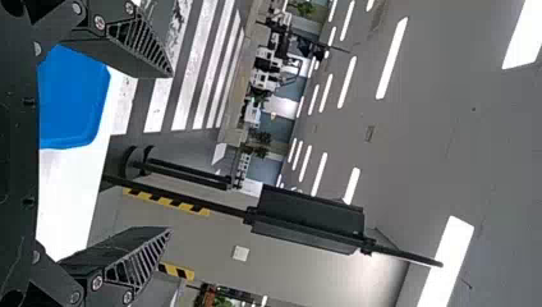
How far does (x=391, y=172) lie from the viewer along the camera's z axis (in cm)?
326.4

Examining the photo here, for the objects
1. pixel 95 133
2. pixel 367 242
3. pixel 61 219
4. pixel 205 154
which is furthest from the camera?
pixel 205 154

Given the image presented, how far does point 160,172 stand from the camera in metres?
2.45

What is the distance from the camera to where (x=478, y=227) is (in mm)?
1885

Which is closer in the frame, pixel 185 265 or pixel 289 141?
pixel 185 265

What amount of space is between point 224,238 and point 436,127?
2241mm

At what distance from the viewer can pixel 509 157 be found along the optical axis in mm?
1798

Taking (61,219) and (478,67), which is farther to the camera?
(478,67)

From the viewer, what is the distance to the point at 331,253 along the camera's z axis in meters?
2.43

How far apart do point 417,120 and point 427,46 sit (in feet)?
3.09

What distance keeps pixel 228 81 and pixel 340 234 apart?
462.1 centimetres

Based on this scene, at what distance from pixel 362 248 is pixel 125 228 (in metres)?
1.94

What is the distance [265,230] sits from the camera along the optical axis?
5.804ft

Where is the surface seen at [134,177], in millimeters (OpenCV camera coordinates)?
(-1240, 228, 2498)

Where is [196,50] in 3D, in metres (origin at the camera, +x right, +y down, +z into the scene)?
(-0.890, -1.198, 3.252)

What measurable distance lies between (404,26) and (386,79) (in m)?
0.80

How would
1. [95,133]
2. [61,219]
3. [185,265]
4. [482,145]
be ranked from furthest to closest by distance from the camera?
[185,265]
[482,145]
[61,219]
[95,133]

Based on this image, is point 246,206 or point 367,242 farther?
point 246,206

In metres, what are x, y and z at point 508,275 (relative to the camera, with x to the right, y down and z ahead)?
(1.381, 0.723, 1.604)

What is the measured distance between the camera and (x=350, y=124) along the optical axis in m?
5.22

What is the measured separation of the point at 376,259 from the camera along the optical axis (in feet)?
8.03

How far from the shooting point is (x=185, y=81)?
3183 mm

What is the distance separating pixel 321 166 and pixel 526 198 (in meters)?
4.97
